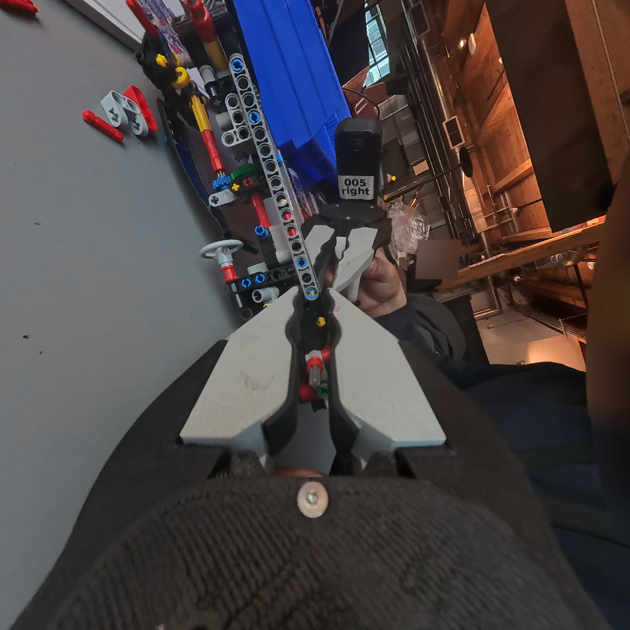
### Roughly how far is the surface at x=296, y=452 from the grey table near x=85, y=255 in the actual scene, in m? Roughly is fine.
0.16 m.

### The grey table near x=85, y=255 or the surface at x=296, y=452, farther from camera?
The surface at x=296, y=452.

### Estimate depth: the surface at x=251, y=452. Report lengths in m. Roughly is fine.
0.06 m.

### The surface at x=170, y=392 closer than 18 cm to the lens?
Yes.

